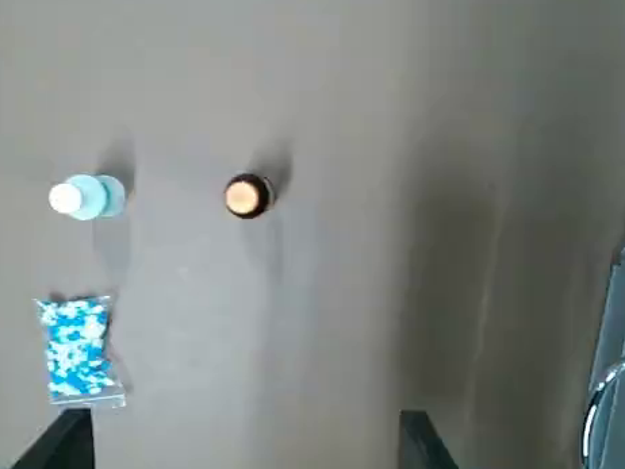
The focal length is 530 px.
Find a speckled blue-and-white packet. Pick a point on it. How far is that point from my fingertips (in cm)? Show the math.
Where the fingertips would meet: pixel (249, 419), depth ≈ 15.6 cm
Speckled blue-and-white packet: pixel (83, 380), depth ≈ 61.9 cm
Ahead = object depth − fingertip depth = 61.9 − 15.6 = 46.3 cm
Right of the fingertips ≈ -22.1 cm
Down from the fingertips ≈ 10.5 cm
Straight-line distance = √(ahead² + right² + down²) = √(46.3² + (-22.1)² + 10.5²) = 52.4 cm
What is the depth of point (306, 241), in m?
0.583
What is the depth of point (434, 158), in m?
0.561
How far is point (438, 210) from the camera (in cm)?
56.7
